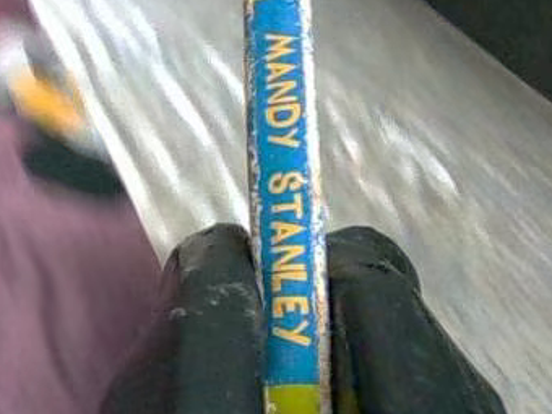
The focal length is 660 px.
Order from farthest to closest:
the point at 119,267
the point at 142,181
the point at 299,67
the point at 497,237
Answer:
the point at 497,237 > the point at 142,181 > the point at 119,267 > the point at 299,67

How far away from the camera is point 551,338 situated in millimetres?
414

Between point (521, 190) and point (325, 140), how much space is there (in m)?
0.256

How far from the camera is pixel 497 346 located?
36.9cm

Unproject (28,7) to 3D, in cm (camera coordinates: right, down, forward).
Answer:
(-13.4, -10.8, 35.0)

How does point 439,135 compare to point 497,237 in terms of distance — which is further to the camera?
point 439,135

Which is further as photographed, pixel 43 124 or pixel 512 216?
pixel 512 216

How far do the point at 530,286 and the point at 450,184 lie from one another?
12.5 cm

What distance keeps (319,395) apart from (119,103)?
327 millimetres

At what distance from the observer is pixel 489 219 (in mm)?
534

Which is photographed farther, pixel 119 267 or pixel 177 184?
pixel 177 184

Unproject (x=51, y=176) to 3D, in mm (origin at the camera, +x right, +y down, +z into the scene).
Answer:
(-85, -12, 245)

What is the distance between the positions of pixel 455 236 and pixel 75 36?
0.288 m

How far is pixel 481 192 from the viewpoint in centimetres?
58.4

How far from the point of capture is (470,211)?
526 millimetres

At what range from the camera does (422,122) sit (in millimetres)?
672

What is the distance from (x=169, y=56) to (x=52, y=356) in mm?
343

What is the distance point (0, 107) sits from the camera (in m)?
0.257

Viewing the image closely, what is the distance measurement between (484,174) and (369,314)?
0.593 metres

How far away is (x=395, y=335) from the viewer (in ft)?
0.219

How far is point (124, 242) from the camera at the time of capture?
0.241 metres

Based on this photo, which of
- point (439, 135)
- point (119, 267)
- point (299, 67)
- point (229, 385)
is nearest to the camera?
point (229, 385)

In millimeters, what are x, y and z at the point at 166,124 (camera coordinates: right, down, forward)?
(-64, -48, 384)
